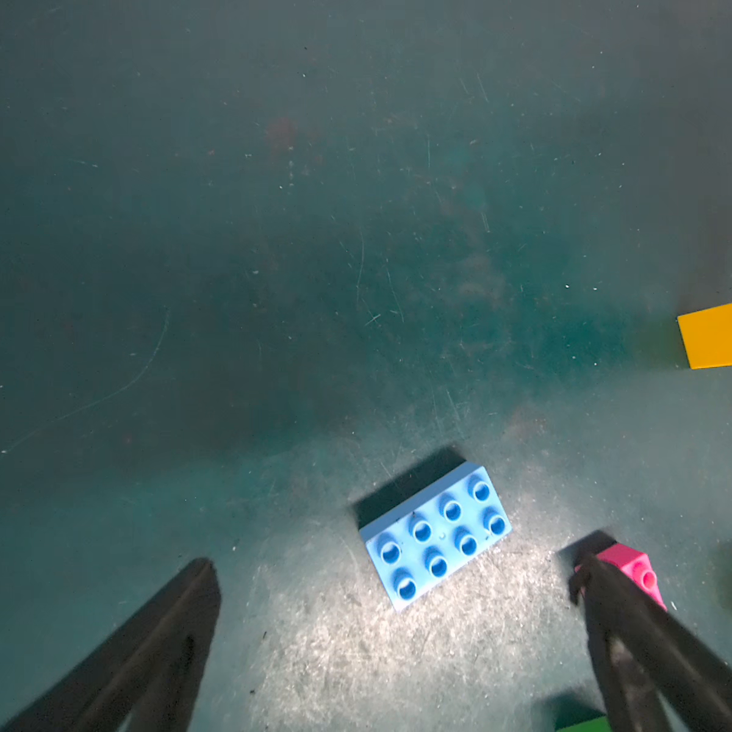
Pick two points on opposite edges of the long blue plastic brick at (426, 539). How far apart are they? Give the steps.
Real size ≈ 6.0 cm
Opposite edges: (377, 571), (496, 496)
Apparent size = √((496 − 377)² + (571 − 496)²) = 141 px
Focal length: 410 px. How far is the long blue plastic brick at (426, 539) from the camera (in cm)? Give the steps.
Depth = focal length × real size ÷ apparent size = 410 × 6.0 ÷ 141 = 17.4 cm
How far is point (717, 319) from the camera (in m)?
0.227
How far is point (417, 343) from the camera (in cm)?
20.7
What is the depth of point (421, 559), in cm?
17.5
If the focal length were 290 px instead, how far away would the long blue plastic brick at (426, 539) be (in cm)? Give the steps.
Depth = focal length × real size ÷ apparent size = 290 × 6.0 ÷ 141 = 12.3 cm
